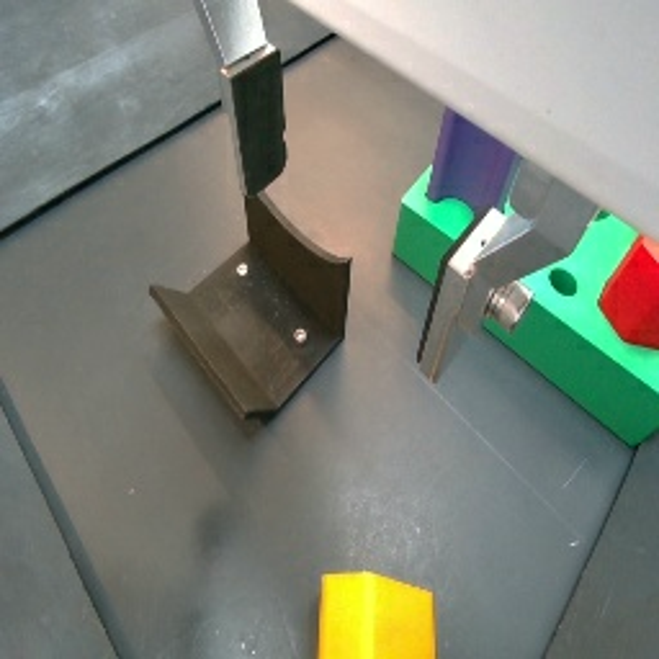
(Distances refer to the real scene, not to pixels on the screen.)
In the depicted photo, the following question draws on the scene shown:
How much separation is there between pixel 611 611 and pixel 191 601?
0.833 feet

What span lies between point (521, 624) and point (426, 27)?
279mm

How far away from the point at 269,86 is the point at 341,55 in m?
0.448

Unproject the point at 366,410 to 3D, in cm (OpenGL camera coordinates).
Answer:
(3.5, -4.8, -31.6)

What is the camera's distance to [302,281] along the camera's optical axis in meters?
0.340

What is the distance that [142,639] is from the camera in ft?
0.798

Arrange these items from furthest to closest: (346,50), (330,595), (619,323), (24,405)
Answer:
(346,50)
(24,405)
(619,323)
(330,595)

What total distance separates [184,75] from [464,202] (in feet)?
1.112

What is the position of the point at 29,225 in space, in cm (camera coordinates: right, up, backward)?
(-29.2, 7.8, -39.7)

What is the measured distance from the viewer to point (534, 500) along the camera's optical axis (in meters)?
0.286

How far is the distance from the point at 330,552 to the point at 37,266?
33.2 cm

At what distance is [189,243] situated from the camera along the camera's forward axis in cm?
39.1

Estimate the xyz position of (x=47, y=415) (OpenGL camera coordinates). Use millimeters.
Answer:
(-212, -50, -307)

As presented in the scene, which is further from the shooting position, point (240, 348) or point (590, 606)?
point (240, 348)

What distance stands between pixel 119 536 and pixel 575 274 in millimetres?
369

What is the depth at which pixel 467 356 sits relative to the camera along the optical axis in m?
0.340

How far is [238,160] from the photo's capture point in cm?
17.5

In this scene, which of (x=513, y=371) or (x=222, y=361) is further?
(x=513, y=371)

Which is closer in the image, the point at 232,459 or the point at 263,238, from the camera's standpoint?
the point at 232,459

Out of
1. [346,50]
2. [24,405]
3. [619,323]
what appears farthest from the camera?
[346,50]

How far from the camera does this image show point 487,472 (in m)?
0.295

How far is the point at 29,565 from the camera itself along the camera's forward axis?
238mm

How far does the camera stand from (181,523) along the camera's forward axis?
0.274 meters
